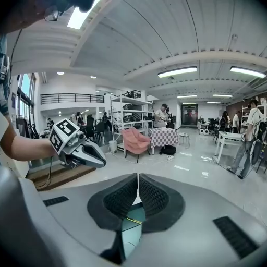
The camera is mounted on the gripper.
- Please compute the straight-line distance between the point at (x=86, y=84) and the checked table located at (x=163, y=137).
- 12.97 m.
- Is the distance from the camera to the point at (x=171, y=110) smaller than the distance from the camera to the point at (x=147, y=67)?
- No.
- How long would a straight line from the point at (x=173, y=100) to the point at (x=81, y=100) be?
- 13.01 m.
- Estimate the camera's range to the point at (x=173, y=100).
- 8.50 m.
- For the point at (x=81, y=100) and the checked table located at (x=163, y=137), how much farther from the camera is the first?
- 6.53 m.
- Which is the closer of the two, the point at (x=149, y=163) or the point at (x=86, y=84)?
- The point at (x=149, y=163).
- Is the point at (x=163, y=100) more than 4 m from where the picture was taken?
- Yes.
